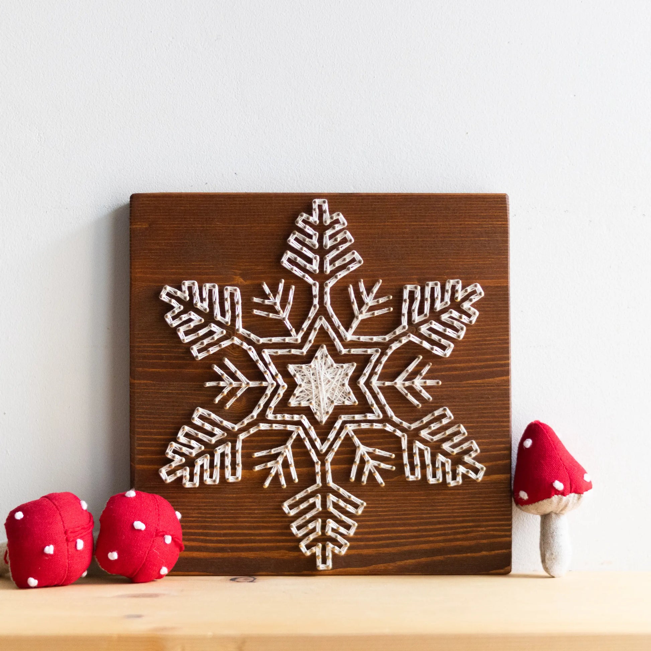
the wooden plaque at pixel (323, 379) depth from viewpoint: 611 mm.
distance from the spot at (593, 50) to the spot at (628, 511): 326 mm.
camera depth of the spot at (45, 370): 626 mm.
lens-to-round red plush toy at pixel (138, 536) distance: 570 mm.
